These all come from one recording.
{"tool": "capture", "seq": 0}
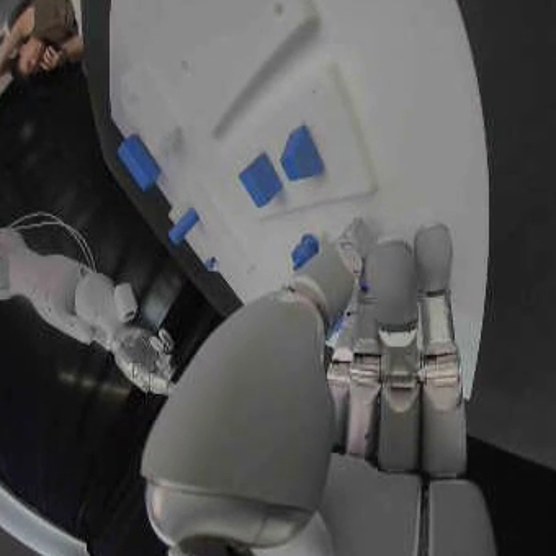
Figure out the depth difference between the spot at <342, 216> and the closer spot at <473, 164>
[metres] ~0.067 m
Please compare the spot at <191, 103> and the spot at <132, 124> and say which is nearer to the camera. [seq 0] the spot at <191, 103>
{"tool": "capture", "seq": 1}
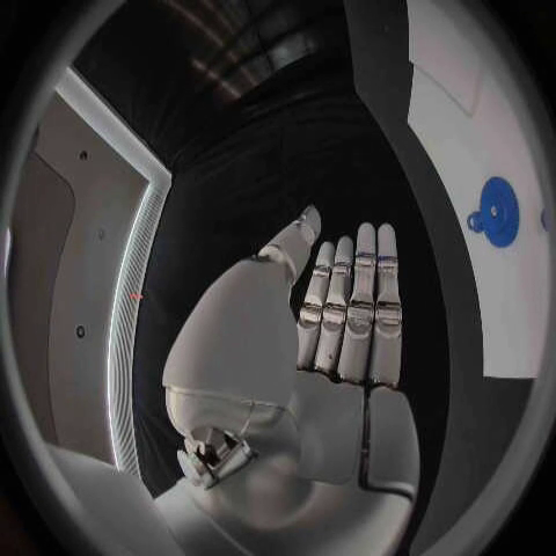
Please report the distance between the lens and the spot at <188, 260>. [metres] ~0.913 m
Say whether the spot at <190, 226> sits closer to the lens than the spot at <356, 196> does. no
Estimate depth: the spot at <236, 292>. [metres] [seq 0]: ~0.393 m
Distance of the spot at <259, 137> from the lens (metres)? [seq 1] ~0.959 m
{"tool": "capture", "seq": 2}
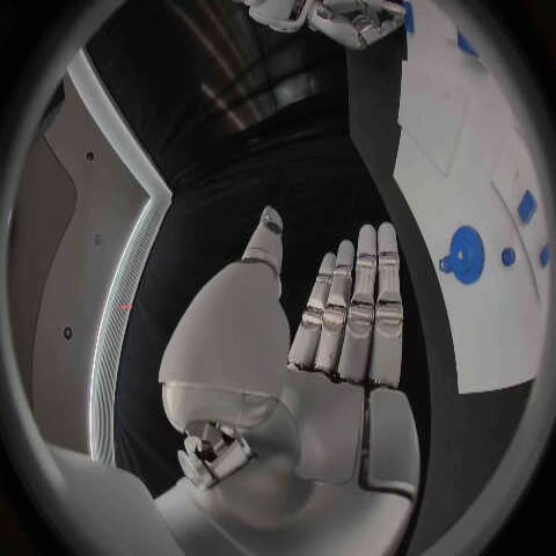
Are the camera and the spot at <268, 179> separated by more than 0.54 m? yes
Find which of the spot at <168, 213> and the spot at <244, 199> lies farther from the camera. the spot at <168, 213>
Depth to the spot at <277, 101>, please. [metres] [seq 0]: ~0.108 m
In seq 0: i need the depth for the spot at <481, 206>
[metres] ~0.066 m
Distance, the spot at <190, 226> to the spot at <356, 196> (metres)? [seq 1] ~1.053 m
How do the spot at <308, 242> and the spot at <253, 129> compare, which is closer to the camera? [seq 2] the spot at <308, 242>
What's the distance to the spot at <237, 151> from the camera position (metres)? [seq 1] ~1.011 m
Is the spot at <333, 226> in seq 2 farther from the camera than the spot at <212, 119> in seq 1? no
